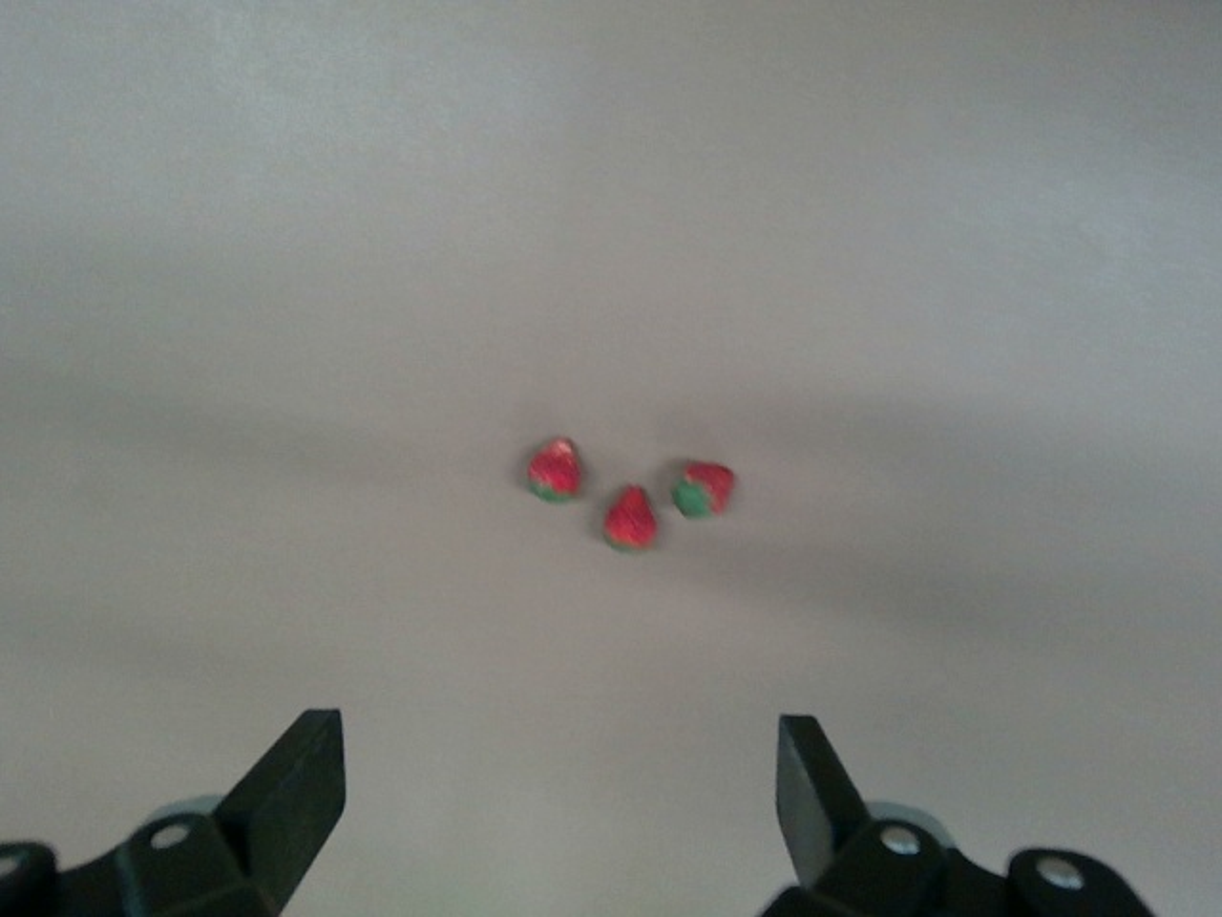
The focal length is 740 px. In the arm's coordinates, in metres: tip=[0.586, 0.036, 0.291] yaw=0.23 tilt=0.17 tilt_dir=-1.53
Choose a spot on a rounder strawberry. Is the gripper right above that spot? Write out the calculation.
Rounder strawberry: at (701, 491)
Going straight down, the gripper lands at: (608, 427)
Gap right in the image ≈ 0.054 m
Gap up in the image ≈ -0.032 m
Image right, in the arm's axes = (cos(yaw), sin(yaw)) = (cos(0.23), sin(0.23)) = (0.974, 0.228)
Image up, in the arm's axes = (-sin(yaw), cos(yaw)) = (-0.228, 0.974)
Move = gap right * image right + gap up * image up = 0.054 * (0.974, 0.228) + (-0.032) * (-0.228, 0.974) = (0.060, -0.019) m
Target = tip + move = (0.586, 0.036) + (0.060, -0.019) = (0.646, 0.017) m
Length of the move = sqrt(0.060^2 + (-0.019)^2) = 0.063 m
Lined up (within 0.02 m)? 0.063 >= 0.02, so no
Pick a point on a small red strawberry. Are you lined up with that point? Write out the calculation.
Small red strawberry: at (631, 526)
Going straight down, the gripper lands at: (608, 427)
Gap right in the image ≈ 0.014 m
Gap up in the image ≈ -0.056 m
Image right, in the arm's axes = (cos(yaw), sin(yaw)) = (cos(0.23), sin(0.23)) = (0.974, 0.228)
Image up, in the arm's axes = (-sin(yaw), cos(yaw)) = (-0.228, 0.974)
Move = gap right * image right + gap up * image up = 0.014 * (0.974, 0.228) + (-0.056) * (-0.228, 0.974) = (0.026, -0.051) m
Target = tip + move = (0.586, 0.036) + (0.026, -0.051) = (0.612, -0.015) m
Length of the move = sqrt(0.026^2 + (-0.051)^2) = 0.057 m
Lined up (within 0.02 m)? 0.057 >= 0.02, so no
